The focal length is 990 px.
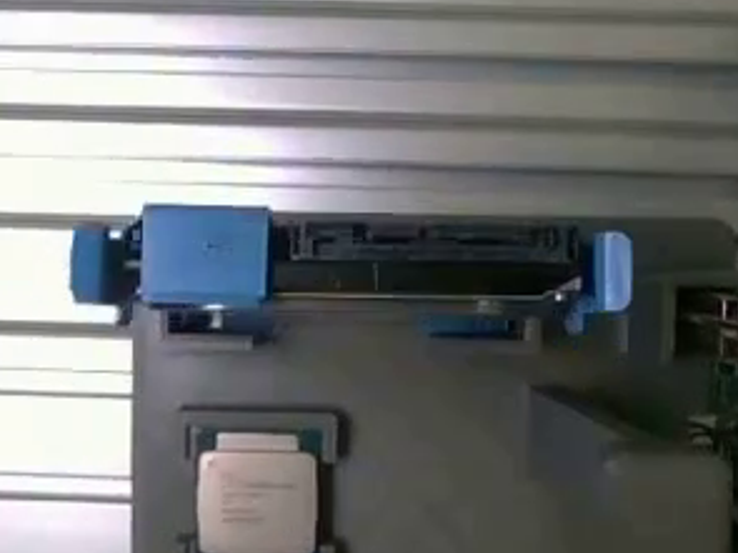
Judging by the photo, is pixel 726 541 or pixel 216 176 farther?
pixel 216 176

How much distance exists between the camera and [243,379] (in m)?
0.355

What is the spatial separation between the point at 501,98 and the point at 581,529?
15.9 cm

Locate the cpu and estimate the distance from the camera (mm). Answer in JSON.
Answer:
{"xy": [258, 499], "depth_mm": 341}

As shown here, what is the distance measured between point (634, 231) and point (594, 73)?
0.059 meters

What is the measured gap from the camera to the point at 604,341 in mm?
358

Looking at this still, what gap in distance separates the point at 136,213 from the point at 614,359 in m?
0.182

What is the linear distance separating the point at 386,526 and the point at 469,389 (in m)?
0.058

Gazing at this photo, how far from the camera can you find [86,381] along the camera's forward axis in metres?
0.362

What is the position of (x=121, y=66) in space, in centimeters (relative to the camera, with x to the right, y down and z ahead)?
(-9.2, -7.7, 36.3)

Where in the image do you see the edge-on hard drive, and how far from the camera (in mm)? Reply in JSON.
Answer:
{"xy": [353, 258], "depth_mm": 209}

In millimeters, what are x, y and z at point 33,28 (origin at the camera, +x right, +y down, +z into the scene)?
(-124, -91, 362)

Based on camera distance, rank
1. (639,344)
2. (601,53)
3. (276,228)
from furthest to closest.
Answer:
1. (601,53)
2. (639,344)
3. (276,228)

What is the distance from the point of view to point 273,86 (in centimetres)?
36.4

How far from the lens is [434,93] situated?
36.7 centimetres

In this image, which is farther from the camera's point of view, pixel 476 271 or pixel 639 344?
pixel 639 344

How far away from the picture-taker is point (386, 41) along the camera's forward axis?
0.366 m

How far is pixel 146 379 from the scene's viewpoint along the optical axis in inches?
13.96

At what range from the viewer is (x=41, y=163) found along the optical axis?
363 millimetres
